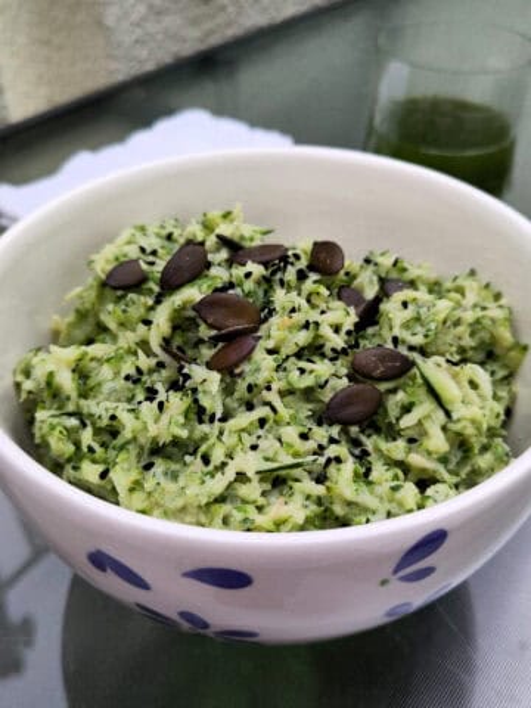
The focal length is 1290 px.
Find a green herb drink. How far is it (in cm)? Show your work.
Location: (449, 139)
Opposite edges: (381, 120), (512, 157)
Size in pixels = √((512 - 381)² + (157 - 120)²) = 136 px
Actual size ≈ 6.3 cm
Depth = focal length × actual size / size in pixels = 1290 × 6.3 / 136 = 59.8 cm
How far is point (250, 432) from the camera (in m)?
0.39
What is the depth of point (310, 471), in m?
0.39
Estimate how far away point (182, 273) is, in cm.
43.0
